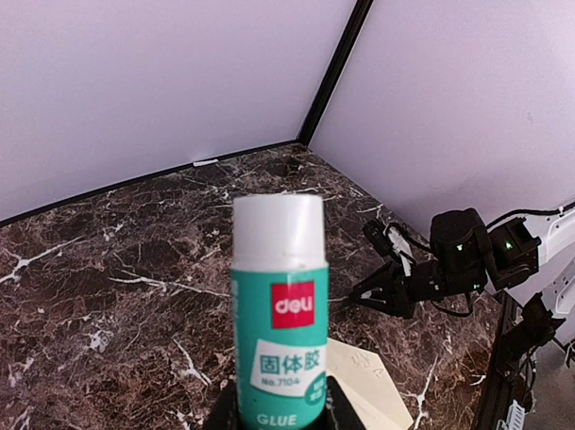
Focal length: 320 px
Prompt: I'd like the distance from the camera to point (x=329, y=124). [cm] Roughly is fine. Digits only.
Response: 93

